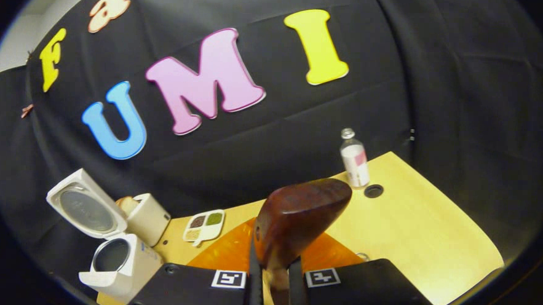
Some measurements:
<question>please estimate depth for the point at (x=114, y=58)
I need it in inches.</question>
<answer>Roughly 19.2 in.</answer>
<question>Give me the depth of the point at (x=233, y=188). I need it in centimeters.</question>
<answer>Roughly 76.4 cm.</answer>
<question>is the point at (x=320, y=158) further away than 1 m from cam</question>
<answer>No.</answer>
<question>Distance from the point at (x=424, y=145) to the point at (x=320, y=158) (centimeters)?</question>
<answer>Roughly 53.5 cm.</answer>
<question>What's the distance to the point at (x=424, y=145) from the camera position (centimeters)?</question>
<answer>Roughly 72.7 cm.</answer>
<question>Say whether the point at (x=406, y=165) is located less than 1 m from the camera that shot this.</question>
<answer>Yes.</answer>
